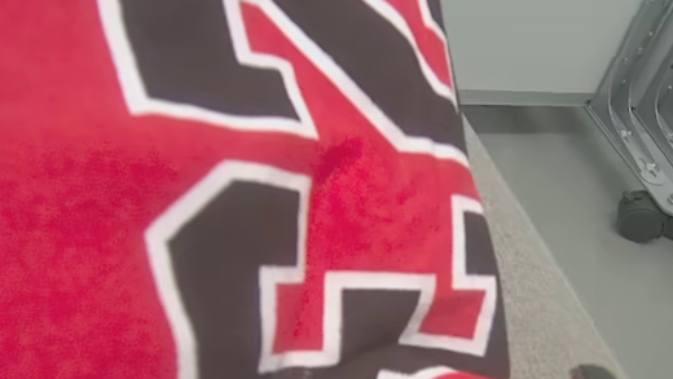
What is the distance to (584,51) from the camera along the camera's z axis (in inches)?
29.04

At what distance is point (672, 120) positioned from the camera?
72.8 cm

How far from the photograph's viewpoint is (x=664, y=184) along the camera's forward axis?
0.662 metres

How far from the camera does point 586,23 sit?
2.339 ft

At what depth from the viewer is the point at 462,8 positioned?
667 mm

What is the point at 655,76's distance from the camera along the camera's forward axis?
711 millimetres

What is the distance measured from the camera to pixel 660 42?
0.697 m

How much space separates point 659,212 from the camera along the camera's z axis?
650mm
